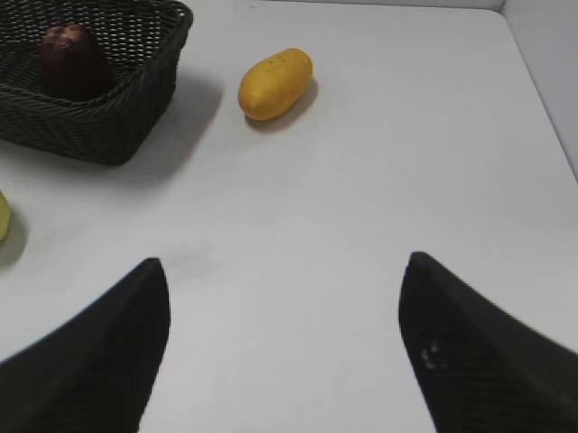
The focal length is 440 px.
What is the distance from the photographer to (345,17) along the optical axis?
0.586 meters

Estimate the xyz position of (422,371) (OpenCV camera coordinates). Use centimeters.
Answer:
(3.2, 4.2, 10.9)

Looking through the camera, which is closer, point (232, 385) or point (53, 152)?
point (232, 385)

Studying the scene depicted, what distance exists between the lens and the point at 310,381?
1.035 ft

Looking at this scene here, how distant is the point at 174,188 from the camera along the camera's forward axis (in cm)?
41.6

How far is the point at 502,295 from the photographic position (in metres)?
0.354

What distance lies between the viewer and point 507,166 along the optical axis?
43.3 centimetres

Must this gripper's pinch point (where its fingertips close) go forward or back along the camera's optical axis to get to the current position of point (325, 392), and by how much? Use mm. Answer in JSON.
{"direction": "forward", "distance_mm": 190}

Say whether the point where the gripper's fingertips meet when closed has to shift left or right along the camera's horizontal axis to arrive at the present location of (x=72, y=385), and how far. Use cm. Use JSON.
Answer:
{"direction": "left", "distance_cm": 3.2}

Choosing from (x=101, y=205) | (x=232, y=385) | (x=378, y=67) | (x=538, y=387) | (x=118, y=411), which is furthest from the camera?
(x=378, y=67)

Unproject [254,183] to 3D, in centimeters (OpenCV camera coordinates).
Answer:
(-3.5, -1.6, 42.0)

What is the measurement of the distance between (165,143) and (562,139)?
0.405 meters

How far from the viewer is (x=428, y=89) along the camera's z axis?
500mm

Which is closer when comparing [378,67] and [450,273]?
[450,273]

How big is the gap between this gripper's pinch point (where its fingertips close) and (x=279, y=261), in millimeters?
252

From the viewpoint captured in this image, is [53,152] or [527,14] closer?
[53,152]

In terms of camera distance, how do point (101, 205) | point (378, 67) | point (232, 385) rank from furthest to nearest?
1. point (378, 67)
2. point (101, 205)
3. point (232, 385)

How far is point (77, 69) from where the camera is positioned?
1.336 feet

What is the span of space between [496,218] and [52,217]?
1.293 ft

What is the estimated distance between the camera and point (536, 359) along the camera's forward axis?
73 mm

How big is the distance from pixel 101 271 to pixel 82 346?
315mm

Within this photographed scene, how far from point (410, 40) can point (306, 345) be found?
0.407m

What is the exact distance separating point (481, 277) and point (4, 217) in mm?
385

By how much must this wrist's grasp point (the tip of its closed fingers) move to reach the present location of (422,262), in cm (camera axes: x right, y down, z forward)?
(3.4, -1.0, -0.9)

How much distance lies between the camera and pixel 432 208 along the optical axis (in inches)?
15.88

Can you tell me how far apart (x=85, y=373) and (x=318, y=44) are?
53.1 centimetres

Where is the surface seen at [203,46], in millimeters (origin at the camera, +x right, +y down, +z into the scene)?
(-107, -189, 547)
